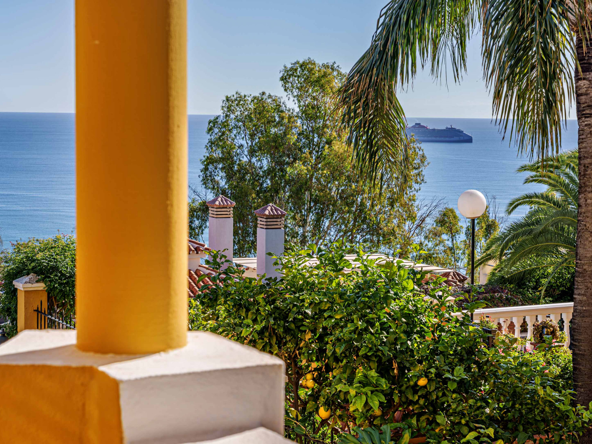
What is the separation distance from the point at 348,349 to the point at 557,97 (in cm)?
279

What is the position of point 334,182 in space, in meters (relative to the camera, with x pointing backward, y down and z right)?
(-22.62, -1.63, 1.59)

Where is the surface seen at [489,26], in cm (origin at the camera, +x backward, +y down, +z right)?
(-473, -170, 168)

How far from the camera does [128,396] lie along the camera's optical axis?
785 mm

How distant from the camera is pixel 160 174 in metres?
0.90

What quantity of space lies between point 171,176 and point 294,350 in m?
2.82

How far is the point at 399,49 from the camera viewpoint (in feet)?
18.6

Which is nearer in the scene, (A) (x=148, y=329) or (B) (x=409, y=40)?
(A) (x=148, y=329)

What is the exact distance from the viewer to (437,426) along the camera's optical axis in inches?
127

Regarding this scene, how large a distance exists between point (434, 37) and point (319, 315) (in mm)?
3678

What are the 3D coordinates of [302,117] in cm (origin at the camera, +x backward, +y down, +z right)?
(-2316, -445, 30)

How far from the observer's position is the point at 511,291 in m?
13.6

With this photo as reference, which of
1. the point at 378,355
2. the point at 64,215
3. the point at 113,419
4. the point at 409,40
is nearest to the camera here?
the point at 113,419

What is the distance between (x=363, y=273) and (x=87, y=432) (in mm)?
2993

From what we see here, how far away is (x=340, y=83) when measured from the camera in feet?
73.8

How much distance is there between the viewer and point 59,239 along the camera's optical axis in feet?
30.4

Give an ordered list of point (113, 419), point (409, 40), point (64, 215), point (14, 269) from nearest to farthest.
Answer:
point (113, 419) < point (409, 40) < point (14, 269) < point (64, 215)

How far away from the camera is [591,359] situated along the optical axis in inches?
211

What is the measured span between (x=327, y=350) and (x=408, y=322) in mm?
523

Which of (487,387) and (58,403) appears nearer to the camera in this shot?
(58,403)

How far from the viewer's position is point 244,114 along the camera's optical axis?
23.9m

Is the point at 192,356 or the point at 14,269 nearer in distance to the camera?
the point at 192,356

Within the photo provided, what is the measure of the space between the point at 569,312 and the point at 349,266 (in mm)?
7055
